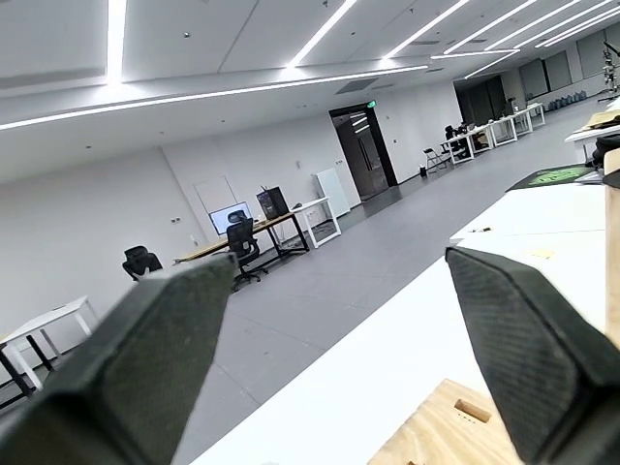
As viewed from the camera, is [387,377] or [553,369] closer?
[553,369]

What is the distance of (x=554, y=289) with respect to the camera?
0.062 metres

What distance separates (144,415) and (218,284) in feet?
0.119

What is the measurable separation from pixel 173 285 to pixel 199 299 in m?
0.011

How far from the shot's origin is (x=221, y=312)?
0.088 m

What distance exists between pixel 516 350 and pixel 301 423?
39.5 cm

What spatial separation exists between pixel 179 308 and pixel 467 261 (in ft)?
0.252

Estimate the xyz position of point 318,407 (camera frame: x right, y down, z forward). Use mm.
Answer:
(-11, 221, 406)

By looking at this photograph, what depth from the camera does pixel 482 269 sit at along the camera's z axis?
3.01 inches

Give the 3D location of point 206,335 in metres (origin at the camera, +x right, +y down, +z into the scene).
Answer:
(-0.032, 0.024, 0.079)

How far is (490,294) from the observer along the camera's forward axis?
74mm

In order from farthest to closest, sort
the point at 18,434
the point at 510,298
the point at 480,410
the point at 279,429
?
the point at 279,429
the point at 480,410
the point at 510,298
the point at 18,434

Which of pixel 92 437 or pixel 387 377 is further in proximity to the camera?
pixel 387 377

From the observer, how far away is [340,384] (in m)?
0.434

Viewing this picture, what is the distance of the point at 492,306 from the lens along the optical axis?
0.074 meters

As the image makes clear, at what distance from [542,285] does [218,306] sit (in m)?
0.082

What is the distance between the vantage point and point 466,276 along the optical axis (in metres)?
0.087

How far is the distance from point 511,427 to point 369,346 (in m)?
0.442

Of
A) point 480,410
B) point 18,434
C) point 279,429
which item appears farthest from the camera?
point 279,429

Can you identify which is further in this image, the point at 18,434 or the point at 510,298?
the point at 510,298

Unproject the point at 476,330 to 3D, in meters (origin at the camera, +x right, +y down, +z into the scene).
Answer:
(0.042, 0.024, 0.083)

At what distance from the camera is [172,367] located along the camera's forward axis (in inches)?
2.57

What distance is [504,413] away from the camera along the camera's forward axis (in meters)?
0.072
